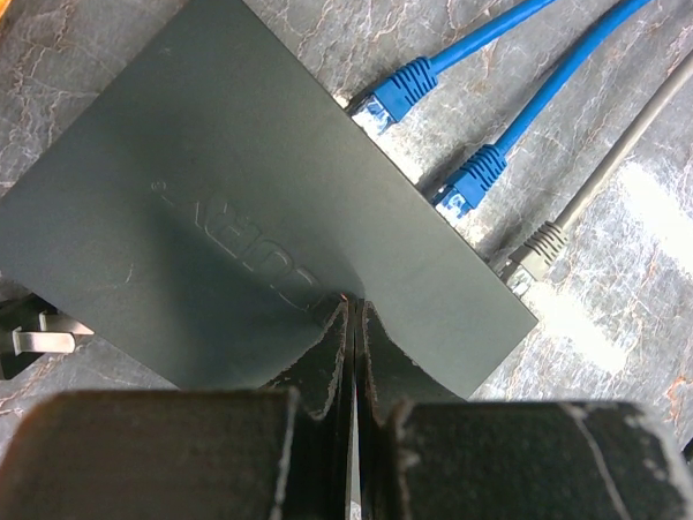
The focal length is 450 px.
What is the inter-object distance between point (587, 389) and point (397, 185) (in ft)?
0.512

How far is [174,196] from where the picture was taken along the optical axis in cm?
13.0

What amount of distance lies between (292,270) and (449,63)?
0.091m

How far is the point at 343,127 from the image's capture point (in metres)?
0.137

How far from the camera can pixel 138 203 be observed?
12.8cm

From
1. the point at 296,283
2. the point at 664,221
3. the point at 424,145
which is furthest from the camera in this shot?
the point at 664,221

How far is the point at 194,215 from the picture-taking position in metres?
0.132

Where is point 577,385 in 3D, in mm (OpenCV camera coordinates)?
(114, 62, 219)

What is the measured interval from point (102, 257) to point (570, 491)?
13.1 centimetres

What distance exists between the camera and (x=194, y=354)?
5.60 inches

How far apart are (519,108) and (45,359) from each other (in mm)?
197

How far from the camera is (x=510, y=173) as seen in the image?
0.599 ft

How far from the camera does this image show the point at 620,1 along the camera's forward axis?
0.578ft

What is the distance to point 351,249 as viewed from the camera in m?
0.147

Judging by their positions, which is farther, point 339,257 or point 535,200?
point 535,200

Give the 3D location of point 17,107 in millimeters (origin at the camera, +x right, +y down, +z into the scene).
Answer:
(-99, -46, 138)

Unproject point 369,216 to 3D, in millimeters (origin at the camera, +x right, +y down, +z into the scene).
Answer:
(8, -14, 146)

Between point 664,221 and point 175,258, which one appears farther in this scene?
point 664,221

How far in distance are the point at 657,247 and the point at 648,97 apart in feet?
0.231

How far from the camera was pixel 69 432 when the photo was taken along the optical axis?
3.4 cm

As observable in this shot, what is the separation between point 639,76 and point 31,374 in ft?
0.861

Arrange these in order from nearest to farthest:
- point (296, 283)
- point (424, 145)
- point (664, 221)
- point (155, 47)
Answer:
point (155, 47)
point (296, 283)
point (424, 145)
point (664, 221)
